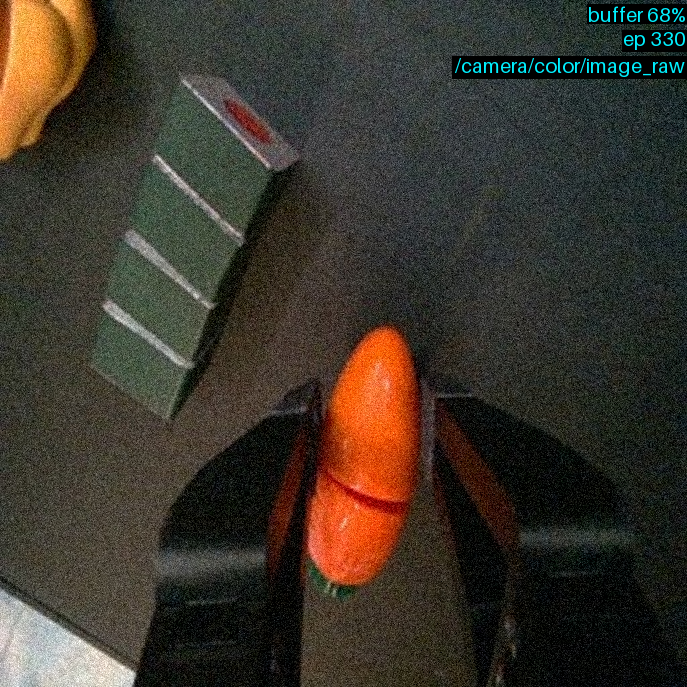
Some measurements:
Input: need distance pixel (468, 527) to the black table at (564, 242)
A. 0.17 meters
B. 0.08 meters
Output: B
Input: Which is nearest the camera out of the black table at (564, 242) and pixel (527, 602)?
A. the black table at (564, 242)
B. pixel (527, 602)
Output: B
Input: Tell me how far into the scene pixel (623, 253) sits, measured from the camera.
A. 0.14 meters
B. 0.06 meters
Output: A
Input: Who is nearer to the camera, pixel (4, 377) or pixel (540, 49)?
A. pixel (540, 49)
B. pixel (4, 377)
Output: A
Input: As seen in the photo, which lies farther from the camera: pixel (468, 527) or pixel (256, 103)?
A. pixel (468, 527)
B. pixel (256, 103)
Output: B
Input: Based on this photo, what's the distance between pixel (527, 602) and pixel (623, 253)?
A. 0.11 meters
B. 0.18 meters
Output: A
